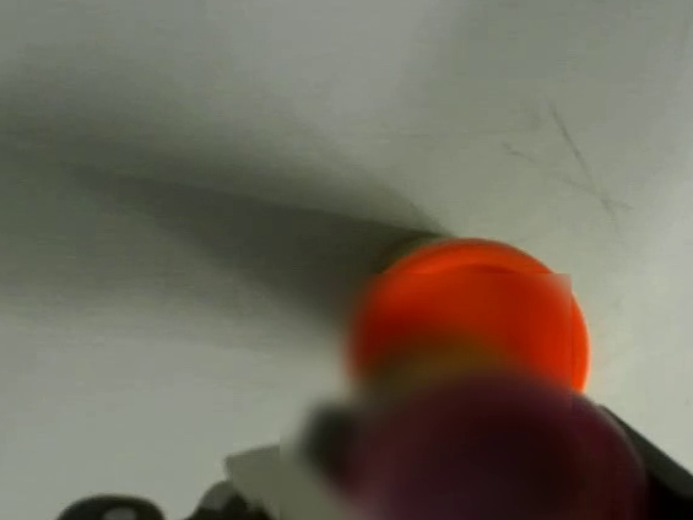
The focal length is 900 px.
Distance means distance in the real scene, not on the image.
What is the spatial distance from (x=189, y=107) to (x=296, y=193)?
0.035 metres

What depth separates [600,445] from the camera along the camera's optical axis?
0.423 ft

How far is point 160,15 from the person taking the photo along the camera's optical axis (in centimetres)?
22.9

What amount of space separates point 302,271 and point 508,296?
0.240 ft

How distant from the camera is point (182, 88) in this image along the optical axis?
0.232m

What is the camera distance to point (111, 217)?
23.7cm

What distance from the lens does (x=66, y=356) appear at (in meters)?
0.243

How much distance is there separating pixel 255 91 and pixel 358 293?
5.9 centimetres

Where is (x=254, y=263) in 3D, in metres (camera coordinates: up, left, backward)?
(-0.001, 0.025, -0.241)

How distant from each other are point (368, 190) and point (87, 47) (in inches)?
3.16

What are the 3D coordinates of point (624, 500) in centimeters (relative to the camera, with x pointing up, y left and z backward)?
(-3.4, -3.9, -12.6)

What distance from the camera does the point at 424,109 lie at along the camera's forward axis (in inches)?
9.27

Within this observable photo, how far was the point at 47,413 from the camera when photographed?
24.6 centimetres

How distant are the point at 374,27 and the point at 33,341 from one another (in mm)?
123

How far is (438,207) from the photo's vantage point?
24.0 cm

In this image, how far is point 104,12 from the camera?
22.8 centimetres

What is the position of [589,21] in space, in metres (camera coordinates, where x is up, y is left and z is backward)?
(0.059, -0.060, -0.233)

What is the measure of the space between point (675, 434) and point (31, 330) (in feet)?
0.592
